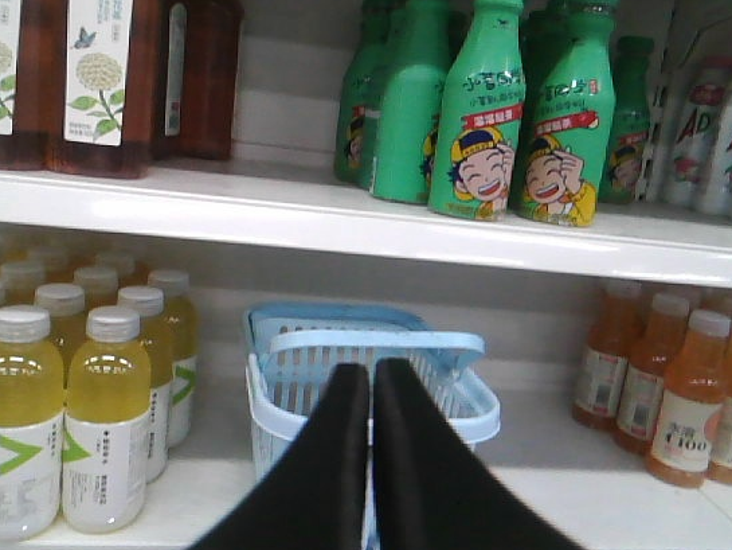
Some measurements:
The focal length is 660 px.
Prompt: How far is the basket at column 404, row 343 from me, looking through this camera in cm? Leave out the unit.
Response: 51.0

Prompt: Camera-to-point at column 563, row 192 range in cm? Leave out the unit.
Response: 56.3

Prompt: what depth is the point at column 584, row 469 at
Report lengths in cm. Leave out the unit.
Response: 76.9

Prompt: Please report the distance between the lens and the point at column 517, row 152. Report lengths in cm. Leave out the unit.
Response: 60.2

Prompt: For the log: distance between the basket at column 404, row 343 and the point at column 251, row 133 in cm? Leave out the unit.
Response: 41.2

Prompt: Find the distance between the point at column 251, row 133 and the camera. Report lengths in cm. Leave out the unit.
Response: 80.9

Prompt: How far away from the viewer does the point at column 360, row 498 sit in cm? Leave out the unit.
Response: 8.0

